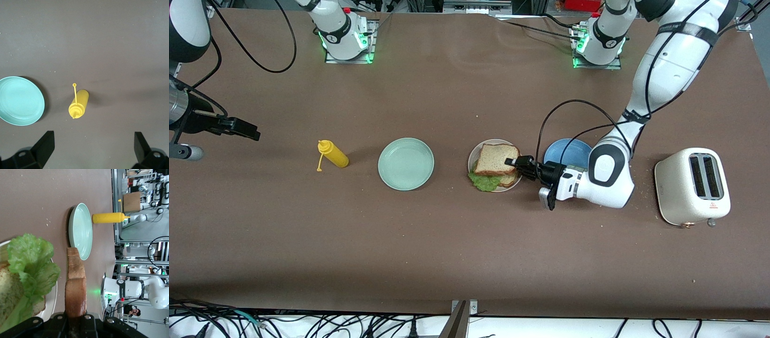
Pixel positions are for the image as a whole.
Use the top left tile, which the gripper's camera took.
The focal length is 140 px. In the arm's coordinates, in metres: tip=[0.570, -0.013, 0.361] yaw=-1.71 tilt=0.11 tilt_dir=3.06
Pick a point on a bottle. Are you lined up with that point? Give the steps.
Bottle: at (77, 104)
Spot straight below the gripper: (100, 79)
Offset right in the picture ≈ -0.063 m
Offset up in the picture ≈ -0.047 m
Picture right, in the arm's axes = (cos(yaw), sin(yaw)) = (cos(-1.71), sin(-1.71)) = (-0.139, -0.990)
Picture up, in the arm's axes = (-sin(yaw), cos(yaw)) = (0.990, -0.139)
Move = offset right × picture right + offset up × picture up = -0.063 × (-0.139, -0.990) + (-0.047) × (0.990, -0.139) = (-0.038, 0.069) m
Target = tip + move = (0.570, -0.013) + (-0.038, 0.069) = (0.532, 0.056) m
Distance to move = √((-0.038)² + 0.069²) = 0.079 m
Lined up (within 0.02 m)? 0.079 ≥ 0.02, so no
